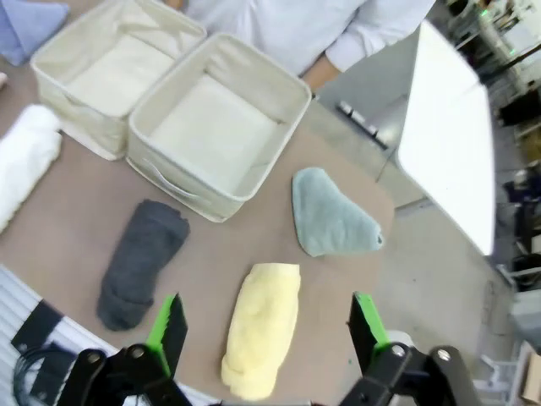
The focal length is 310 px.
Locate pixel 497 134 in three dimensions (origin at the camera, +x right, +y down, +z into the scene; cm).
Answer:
(301.3, -99.5, 319.6)

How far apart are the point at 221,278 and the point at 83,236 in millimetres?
255

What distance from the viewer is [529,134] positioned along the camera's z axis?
3.23 m

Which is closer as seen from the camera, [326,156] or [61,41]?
[61,41]

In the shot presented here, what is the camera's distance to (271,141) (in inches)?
24.11

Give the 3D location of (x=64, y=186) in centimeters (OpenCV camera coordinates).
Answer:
(-36.0, -4.1, 45.0)

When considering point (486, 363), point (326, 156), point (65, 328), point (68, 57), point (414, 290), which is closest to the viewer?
point (68, 57)

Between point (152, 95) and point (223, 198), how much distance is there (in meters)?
0.19

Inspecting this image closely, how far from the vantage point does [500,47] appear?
289.5cm

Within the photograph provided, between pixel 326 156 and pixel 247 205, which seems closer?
pixel 247 205

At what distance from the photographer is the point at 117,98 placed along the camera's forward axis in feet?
1.71

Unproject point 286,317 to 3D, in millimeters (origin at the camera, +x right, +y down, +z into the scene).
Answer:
(24, 172, 469)

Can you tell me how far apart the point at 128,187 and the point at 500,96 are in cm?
478.4

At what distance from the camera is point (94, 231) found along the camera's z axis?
45.7 centimetres

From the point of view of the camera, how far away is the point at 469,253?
245.2 centimetres

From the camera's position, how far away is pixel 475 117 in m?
1.24

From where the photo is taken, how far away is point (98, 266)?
446 mm

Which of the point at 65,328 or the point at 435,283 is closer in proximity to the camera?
the point at 65,328

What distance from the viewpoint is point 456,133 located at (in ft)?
3.53

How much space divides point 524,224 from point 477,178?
2512 millimetres

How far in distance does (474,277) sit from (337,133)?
191.9 centimetres

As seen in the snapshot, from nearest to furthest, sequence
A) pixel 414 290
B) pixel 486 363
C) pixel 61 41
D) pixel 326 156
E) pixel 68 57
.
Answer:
pixel 61 41 → pixel 68 57 → pixel 326 156 → pixel 414 290 → pixel 486 363

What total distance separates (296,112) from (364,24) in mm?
249
